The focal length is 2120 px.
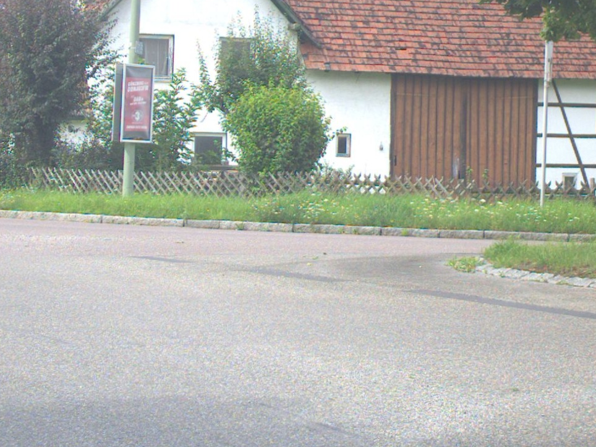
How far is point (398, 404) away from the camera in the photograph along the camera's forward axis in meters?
11.3

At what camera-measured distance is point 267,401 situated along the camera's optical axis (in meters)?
11.3

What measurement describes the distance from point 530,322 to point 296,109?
889 inches

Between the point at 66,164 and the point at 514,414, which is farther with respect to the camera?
the point at 66,164

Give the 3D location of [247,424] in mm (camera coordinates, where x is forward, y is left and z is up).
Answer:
(10517, 248, -986)

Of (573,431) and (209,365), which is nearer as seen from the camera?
(573,431)

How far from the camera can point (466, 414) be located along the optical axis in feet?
35.8

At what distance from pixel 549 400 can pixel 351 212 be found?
19343 millimetres

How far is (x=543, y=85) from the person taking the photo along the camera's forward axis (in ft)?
196

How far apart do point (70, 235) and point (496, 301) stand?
33.7ft

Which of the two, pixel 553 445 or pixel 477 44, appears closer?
pixel 553 445

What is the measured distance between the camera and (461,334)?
579 inches

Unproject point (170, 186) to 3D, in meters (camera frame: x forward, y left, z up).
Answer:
(39.33, 2.37, 0.69)

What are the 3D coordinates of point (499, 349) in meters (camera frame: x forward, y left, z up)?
(13.88, -1.31, -0.81)

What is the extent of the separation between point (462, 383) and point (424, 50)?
154 ft

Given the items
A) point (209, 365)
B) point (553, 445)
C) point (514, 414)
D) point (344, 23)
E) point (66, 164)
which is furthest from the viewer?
point (344, 23)

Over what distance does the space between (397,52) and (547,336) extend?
43.7 meters

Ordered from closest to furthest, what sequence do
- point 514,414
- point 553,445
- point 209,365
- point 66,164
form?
1. point 553,445
2. point 514,414
3. point 209,365
4. point 66,164

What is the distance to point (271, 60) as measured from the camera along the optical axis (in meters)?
46.1

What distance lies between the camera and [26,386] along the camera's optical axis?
11749 millimetres

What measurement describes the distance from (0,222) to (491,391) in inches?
743

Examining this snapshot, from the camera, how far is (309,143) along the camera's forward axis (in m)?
37.9

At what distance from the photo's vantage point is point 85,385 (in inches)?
465
